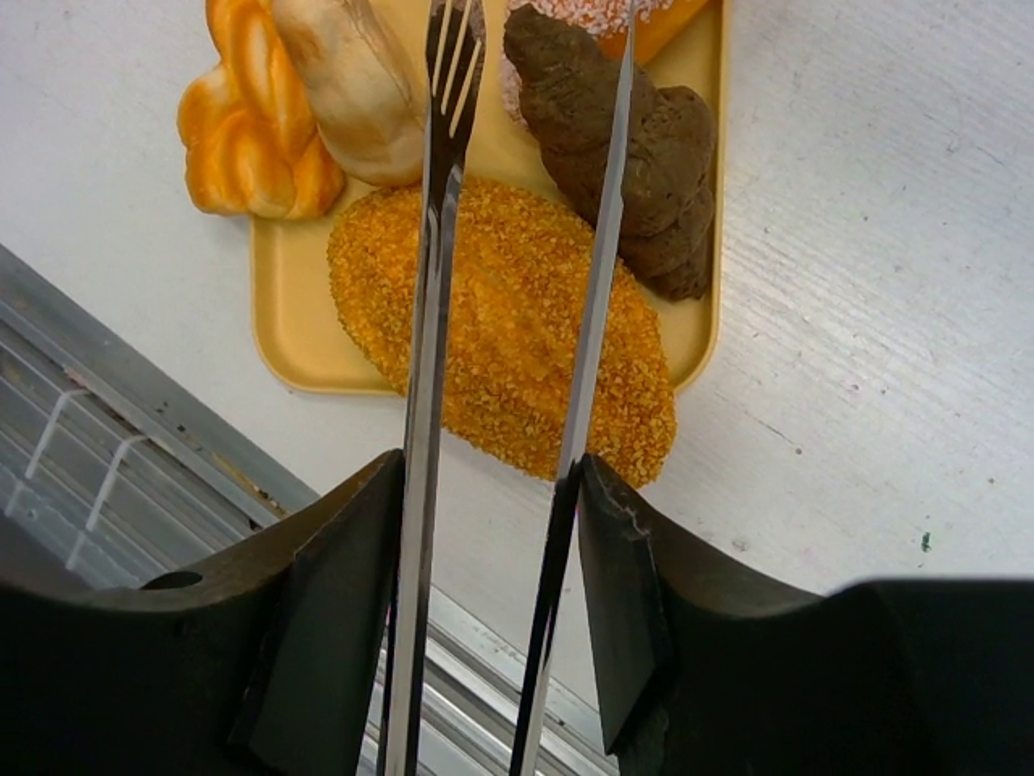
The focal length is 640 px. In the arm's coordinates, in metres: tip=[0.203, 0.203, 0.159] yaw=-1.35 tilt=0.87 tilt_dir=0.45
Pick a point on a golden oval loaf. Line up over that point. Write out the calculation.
Golden oval loaf: at (522, 259)
Where the gripper would land: (560, 433)
Offset right in the picture ≈ -0.013 m
Offset up in the picture ≈ 0.061 m
Picture right, in the arm's axes = (cos(yaw), sin(yaw)) = (cos(-1.35), sin(-1.35)) = (0.219, -0.976)
Picture up, in the arm's axes = (-sin(yaw), cos(yaw)) = (0.976, 0.219)
Move = offset right × picture right + offset up × picture up = -0.013 × (0.219, -0.976) + 0.061 × (0.976, 0.219) = (0.057, 0.026) m
Target = tip + move = (0.203, 0.203) + (0.057, 0.026) = (0.260, 0.229) m
Length of the move = √(0.057² + 0.026²) = 0.063 m
Lined up before moving (within 0.02 m)? 0.063 ≥ 0.02, so no
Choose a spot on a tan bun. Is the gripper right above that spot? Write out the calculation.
Tan bun: at (260, 160)
Where the gripper would land: (560, 433)
Offset right in the picture ≈ -0.144 m
Offset up in the picture ≈ 0.115 m
Picture right, in the arm's axes = (cos(yaw), sin(yaw)) = (cos(-1.35), sin(-1.35)) = (0.219, -0.976)
Picture up, in the arm's axes = (-sin(yaw), cos(yaw)) = (0.976, 0.219)
Move = offset right × picture right + offset up × picture up = -0.144 × (0.219, -0.976) + 0.115 × (0.976, 0.219) = (0.081, 0.166) m
Target = tip + move = (0.203, 0.203) + (0.081, 0.166) = (0.284, 0.369) m
Length of the move = √(0.081² + 0.166²) = 0.185 m
Lined up (within 0.02 m)? 0.185 ≥ 0.02, so no
